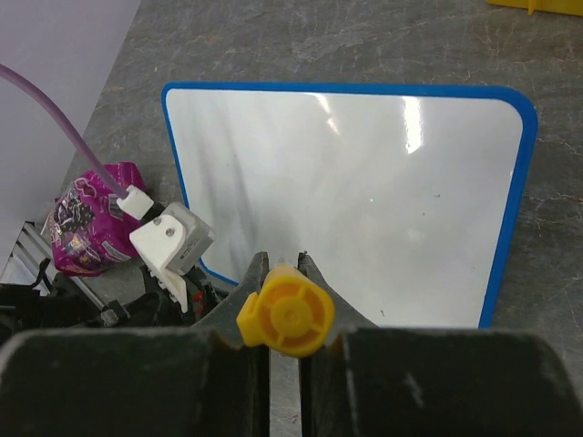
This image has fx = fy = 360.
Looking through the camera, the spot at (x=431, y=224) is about 24 cm away.
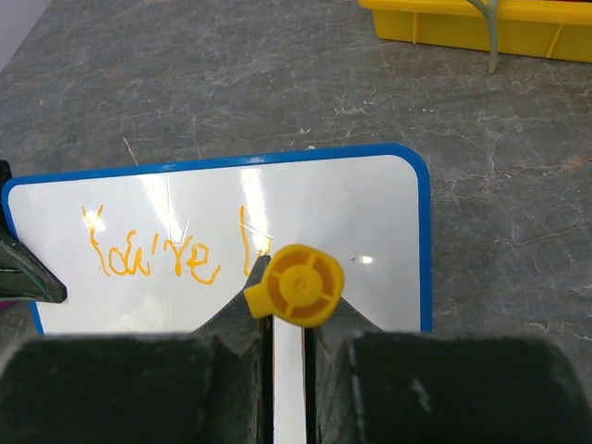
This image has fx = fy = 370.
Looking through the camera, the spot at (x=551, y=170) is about 31 cm away.
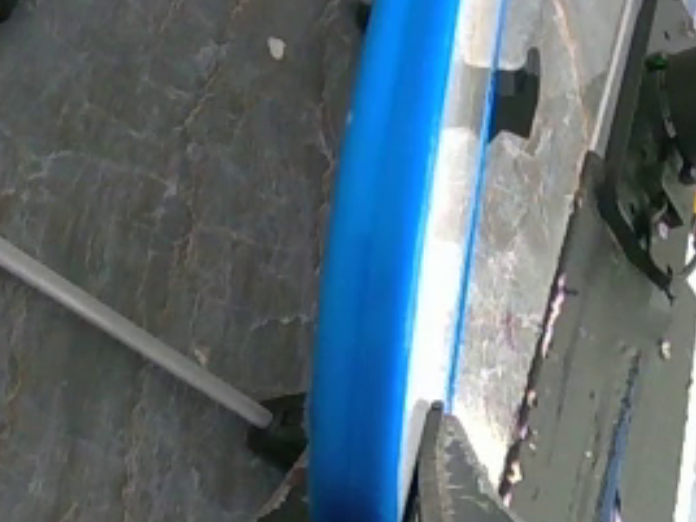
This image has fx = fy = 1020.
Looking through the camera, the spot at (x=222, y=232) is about 26 cm away.
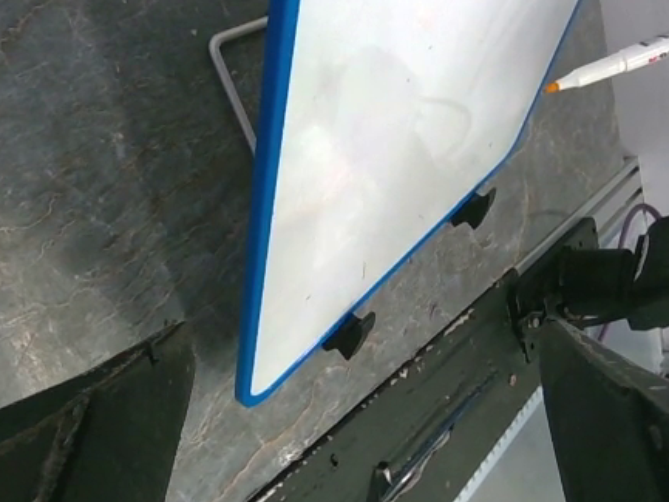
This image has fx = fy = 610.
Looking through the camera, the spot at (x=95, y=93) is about 25 cm away.
